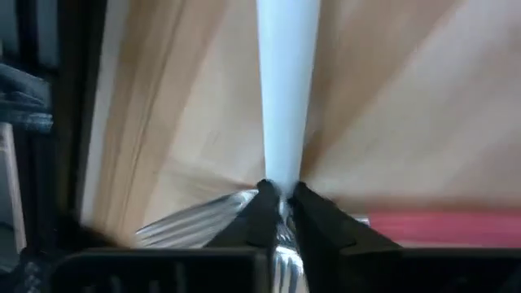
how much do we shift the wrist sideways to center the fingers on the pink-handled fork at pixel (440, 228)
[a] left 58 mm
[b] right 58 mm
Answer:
b
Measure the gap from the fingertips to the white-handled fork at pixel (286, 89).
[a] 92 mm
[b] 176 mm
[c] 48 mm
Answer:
c
